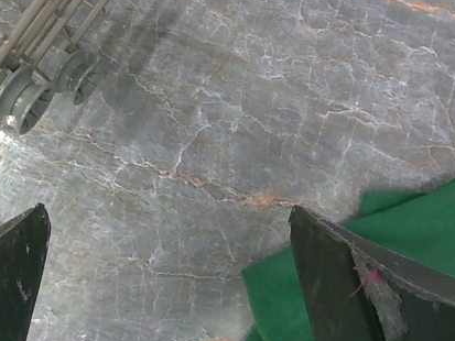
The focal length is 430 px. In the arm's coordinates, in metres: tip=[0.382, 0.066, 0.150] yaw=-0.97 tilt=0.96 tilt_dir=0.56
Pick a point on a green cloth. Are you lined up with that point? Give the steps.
Green cloth: pixel (444, 229)
Going straight down, the gripper lands at: (156, 213)
Offset right in the image ≈ 0.186 m
Offset up in the image ≈ -0.011 m
Image right, in the arm's axes = (cos(yaw), sin(yaw)) = (cos(-0.97), sin(-0.97)) = (0.565, -0.825)
Image up, in the arm's axes = (-sin(yaw), cos(yaw)) = (0.825, 0.565)
Move = offset right × image right + offset up × image up = 0.186 × (0.565, -0.825) + (-0.011) × (0.825, 0.565) = (0.096, -0.160) m
New position = tip + move = (0.382, 0.066) + (0.096, -0.160) = (0.478, -0.094) m
Distance to move = √(0.096² + (-0.160)²) = 0.187 m
Lined up (within 0.02 m)? 0.187 ≥ 0.02, so no
